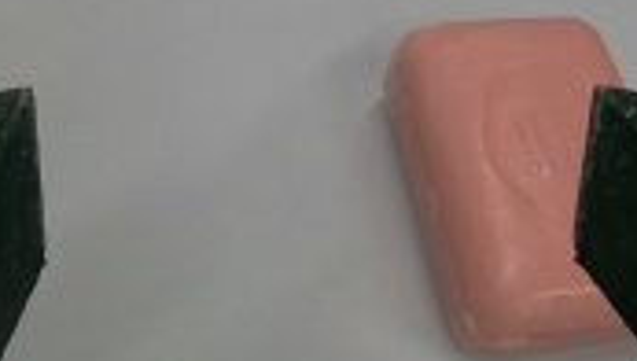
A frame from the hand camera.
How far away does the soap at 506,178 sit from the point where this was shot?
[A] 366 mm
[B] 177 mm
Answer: [B]
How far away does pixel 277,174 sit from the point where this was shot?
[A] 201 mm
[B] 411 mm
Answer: [A]
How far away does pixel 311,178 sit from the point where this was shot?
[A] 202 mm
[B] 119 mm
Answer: [A]
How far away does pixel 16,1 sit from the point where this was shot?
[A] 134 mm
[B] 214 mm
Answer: [B]
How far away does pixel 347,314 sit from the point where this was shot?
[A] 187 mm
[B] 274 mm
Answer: [A]
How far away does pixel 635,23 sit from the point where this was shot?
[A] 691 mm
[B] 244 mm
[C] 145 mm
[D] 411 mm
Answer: [B]
